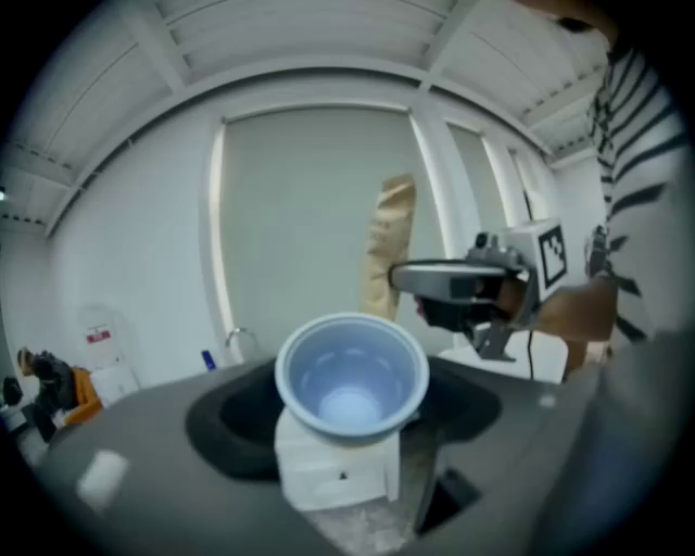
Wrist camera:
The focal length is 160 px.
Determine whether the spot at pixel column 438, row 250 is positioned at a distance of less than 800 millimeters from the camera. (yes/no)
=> no
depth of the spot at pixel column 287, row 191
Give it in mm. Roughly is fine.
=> 904
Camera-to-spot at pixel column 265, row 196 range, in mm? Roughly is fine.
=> 881
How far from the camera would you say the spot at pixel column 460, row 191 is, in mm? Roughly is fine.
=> 931
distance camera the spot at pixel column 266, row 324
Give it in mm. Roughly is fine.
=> 894
